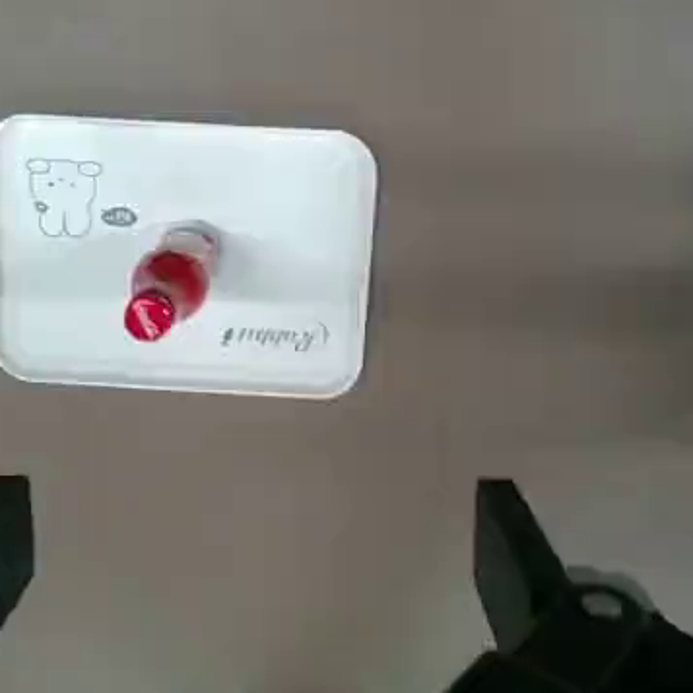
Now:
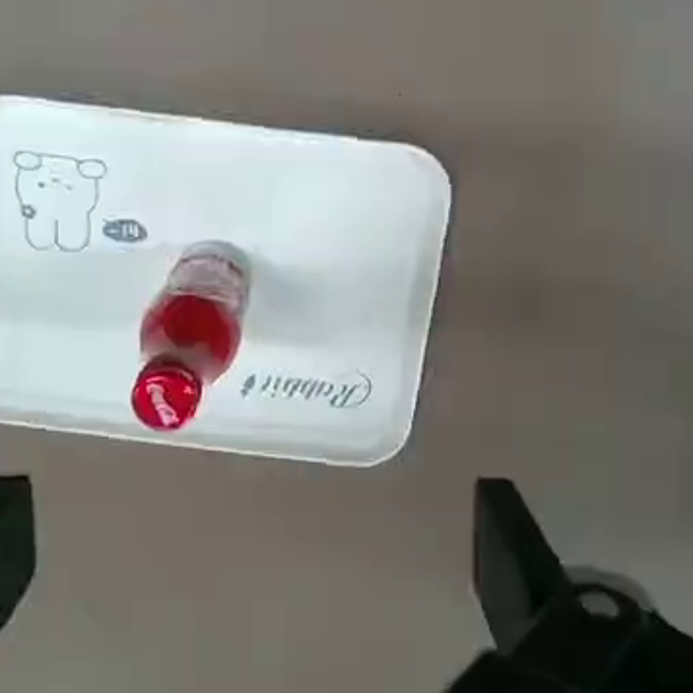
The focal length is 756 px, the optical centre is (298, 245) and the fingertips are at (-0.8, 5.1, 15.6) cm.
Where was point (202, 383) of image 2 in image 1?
[177, 309]
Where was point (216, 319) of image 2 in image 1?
[188, 267]
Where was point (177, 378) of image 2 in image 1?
[157, 302]
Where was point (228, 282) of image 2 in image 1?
[201, 246]
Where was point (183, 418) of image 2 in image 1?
[163, 331]
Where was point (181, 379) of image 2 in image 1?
[160, 303]
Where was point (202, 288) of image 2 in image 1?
[180, 248]
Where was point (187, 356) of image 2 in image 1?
[165, 289]
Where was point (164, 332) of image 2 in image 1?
[147, 274]
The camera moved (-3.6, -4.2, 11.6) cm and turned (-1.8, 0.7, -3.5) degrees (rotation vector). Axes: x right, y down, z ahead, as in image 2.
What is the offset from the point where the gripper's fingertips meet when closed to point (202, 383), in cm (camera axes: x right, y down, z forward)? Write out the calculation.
Match in image 1: (177, 309)
Lens distortion: small
With the camera's turn undone = (177, 309) rotated by (1.8, -0.7, 3.5) degrees = (165, 277)
Parallax in y = 277 - 383 = -106 px
Pixels from centre = 277 - 245 = 32 px
Depth = (focal length * move down - pixels from centre * move ahead) / parallax = (756 * (-4.2) - 32 * 11.6) / (-106) = (-3175.2 - 371.2) / (-106) = -3546.4 / (-106) = 33.5 cm
Right of the camera = (x - centre x) * depth / focal length = (202 - 298) * 33.5 / 756 = -4.3 cm
Down from the camera = (y - centre y) * depth / focal length = (383 - 245) * 33.5 / 756 = 6.1 cm
Offset = (right, down, depth) - fingertips = (-4.3, 6.1, 33.5) - (-0.8, 5.1, 15.6) = (-3.5, 1.0, 17.9) cm
Would closing now pinch that exact spot? no
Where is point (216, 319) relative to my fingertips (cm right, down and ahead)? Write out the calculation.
Match in image 1: (188, 267)
Lens distortion: small
With the camera's turn undone = (188, 267) rotated by (1.8, -0.7, 3.5) degrees = (178, 236)
Parallax in y = 236 - 319 = -83 px
Pixels from centre = 236 - 245 = -9 px
Depth = (focal length * move down - pixels from centre * move ahead) / parallax = (756 * (-4.2) - (-9) * 11.6) / (-83) = (-3175.2 - (-104.4)) / (-83) = -3070.8 / (-83) = 37.0 cm
Right of the camera = (x - centre x) * depth / focal length = (216 - 298) * 37.0 / 756 = -4.0 cm
Down from the camera = (y - centre y) * depth / focal length = (319 - 245) * 37.0 / 756 = 3.6 cm
Offset = (right, down, depth) - fingertips = (-4.0, 3.6, 37.0) - (-0.8, 5.1, 15.6) = (-3.2, -1.5, 21.4) cm
Would closing now pinch that exact spot? no
